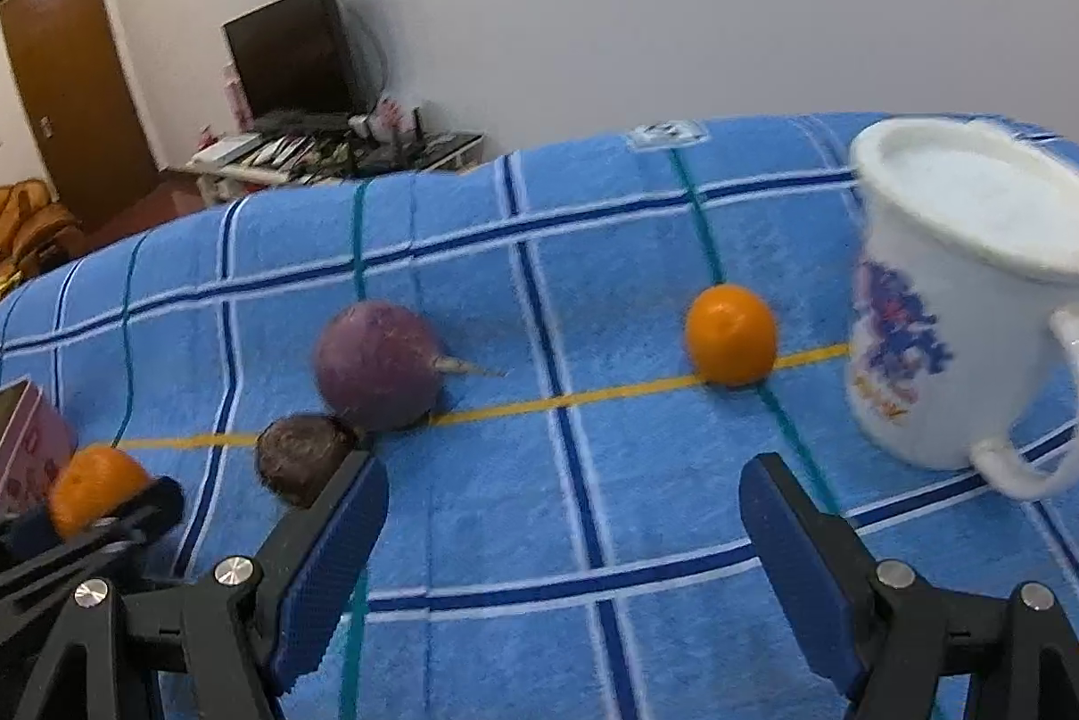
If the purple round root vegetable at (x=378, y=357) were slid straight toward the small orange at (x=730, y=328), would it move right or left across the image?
right

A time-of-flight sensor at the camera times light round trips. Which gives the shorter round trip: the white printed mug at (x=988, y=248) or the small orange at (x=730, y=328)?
the white printed mug

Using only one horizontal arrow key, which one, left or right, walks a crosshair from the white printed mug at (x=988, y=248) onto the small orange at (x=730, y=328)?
left

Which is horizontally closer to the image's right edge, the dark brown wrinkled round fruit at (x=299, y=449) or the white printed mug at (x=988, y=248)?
the white printed mug

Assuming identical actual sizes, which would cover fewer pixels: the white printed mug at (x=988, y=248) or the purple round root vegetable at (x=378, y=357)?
the purple round root vegetable

